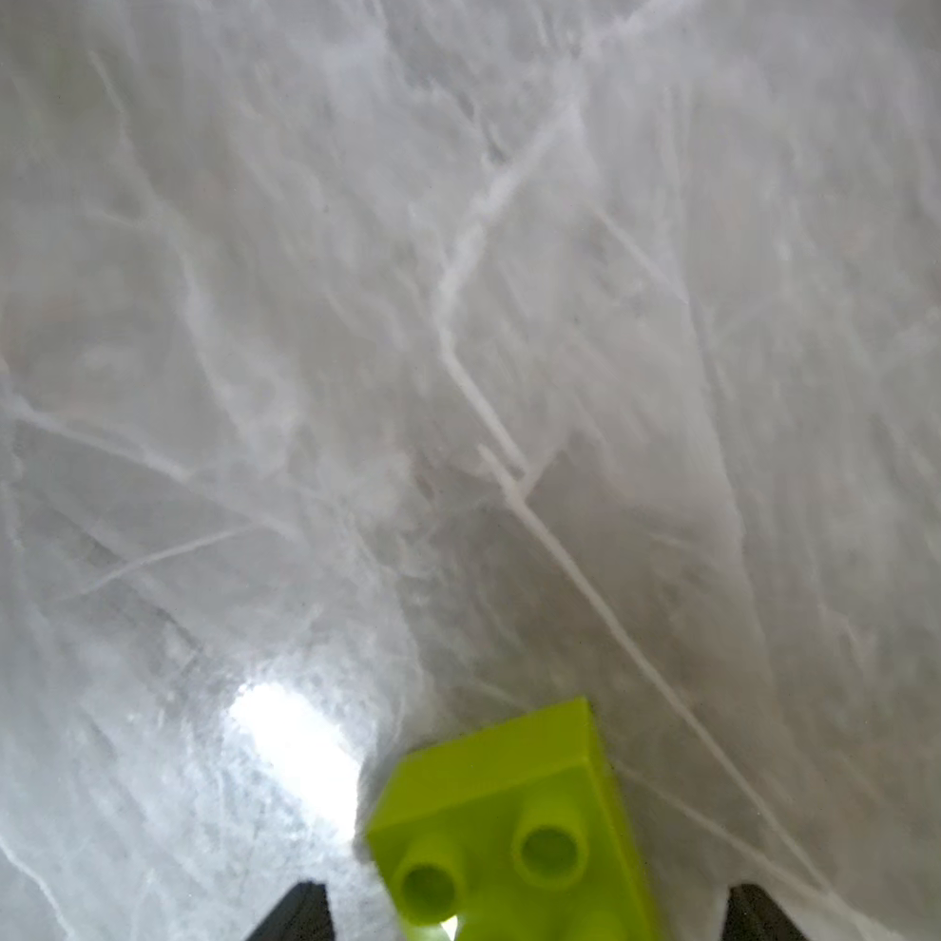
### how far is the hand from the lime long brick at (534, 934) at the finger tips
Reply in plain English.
1.3 cm, roughly.

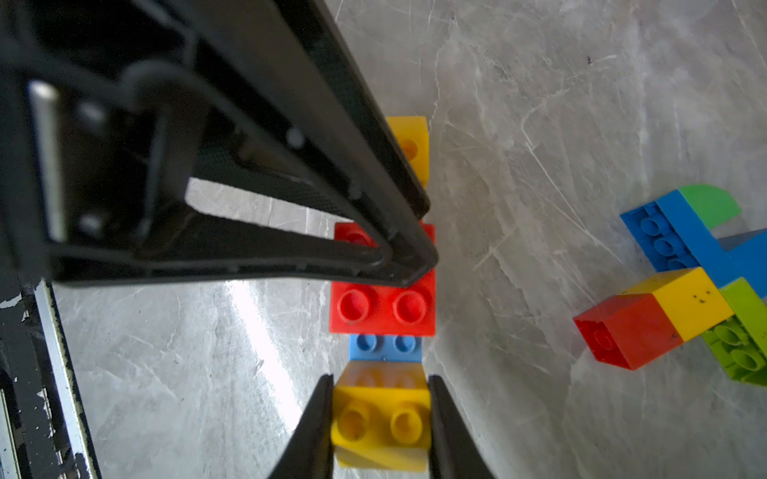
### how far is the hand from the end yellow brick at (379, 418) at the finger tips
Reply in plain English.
1.8 cm, roughly.

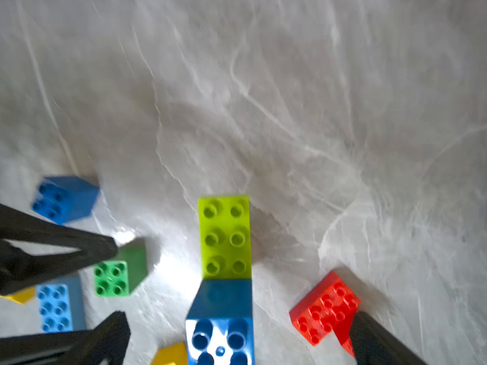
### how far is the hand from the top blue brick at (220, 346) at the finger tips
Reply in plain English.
2.2 cm, roughly.

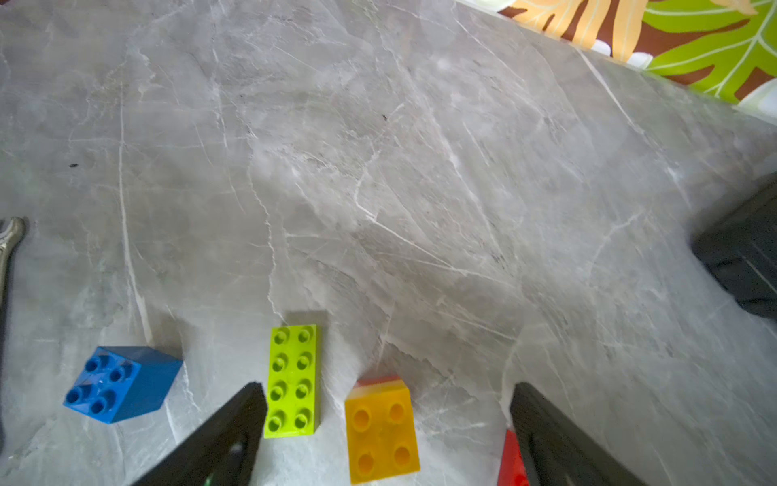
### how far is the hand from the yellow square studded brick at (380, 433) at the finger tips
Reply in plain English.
4.1 cm, roughly.

